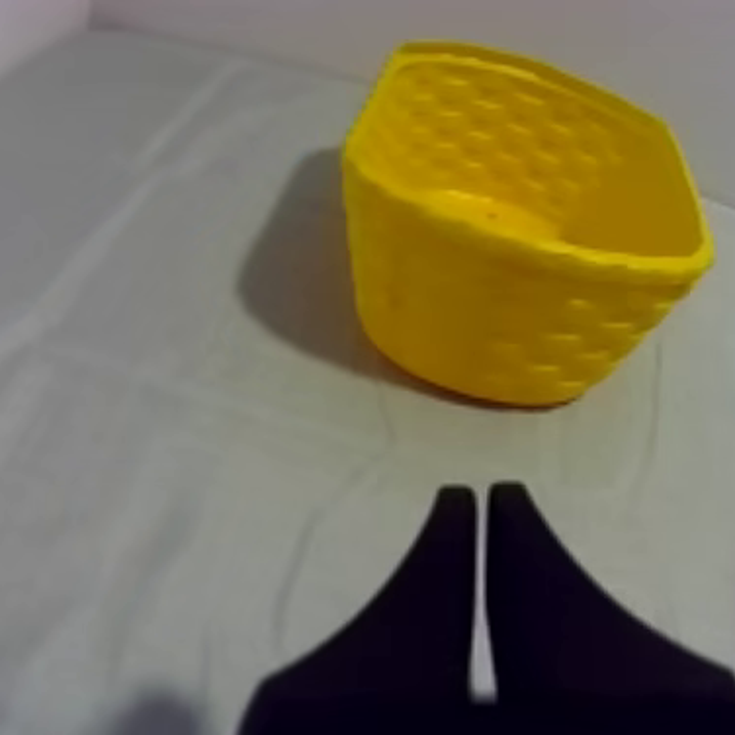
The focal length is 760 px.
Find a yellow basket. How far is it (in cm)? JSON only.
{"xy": [532, 245], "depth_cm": 31.8}
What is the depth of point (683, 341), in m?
0.518
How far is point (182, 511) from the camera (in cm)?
30.8
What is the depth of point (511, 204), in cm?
54.3
